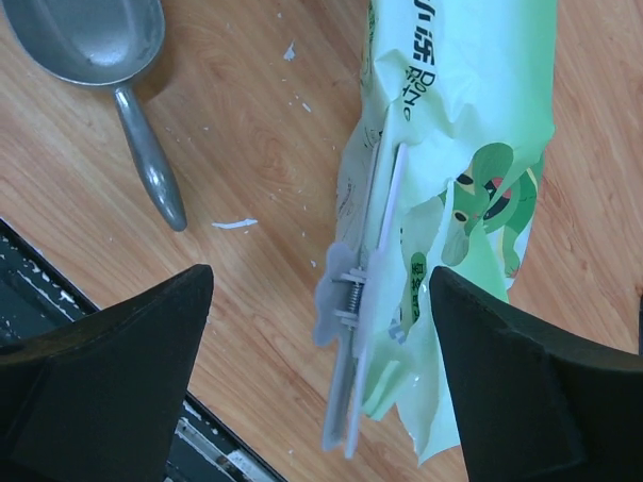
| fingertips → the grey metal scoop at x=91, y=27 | 24cm |
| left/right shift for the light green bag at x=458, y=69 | right: 6cm |
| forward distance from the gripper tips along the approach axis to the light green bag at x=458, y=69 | 10cm |
